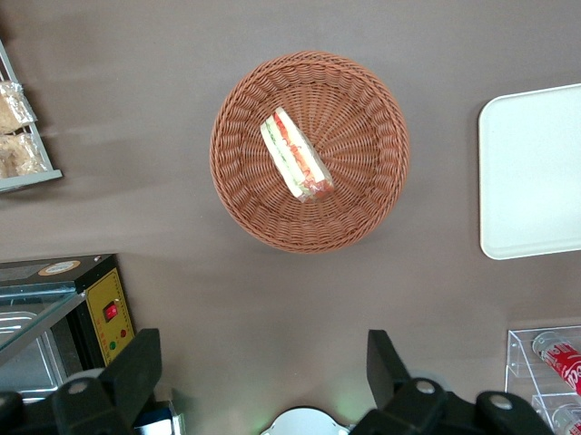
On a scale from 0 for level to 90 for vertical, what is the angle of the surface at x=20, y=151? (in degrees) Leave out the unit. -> 14
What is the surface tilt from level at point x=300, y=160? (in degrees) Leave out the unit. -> 39
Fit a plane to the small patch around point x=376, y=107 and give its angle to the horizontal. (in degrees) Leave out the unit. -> 65
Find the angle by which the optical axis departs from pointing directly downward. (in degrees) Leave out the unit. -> 15
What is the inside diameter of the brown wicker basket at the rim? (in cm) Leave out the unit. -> 27
